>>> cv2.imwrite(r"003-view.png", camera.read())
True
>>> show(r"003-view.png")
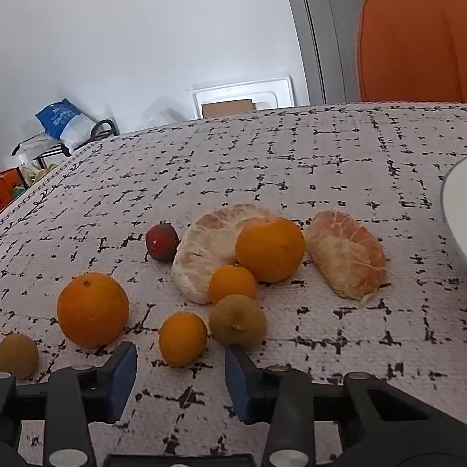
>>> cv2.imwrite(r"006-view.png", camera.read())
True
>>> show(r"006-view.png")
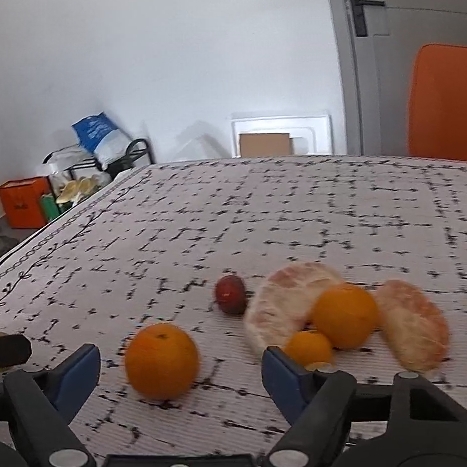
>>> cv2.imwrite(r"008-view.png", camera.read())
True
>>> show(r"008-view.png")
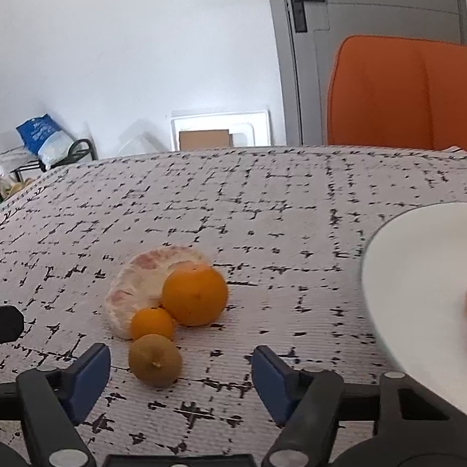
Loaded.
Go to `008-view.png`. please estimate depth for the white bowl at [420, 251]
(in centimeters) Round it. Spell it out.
twenty centimetres
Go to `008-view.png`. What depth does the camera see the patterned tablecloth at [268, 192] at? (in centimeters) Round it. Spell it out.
thirty-six centimetres
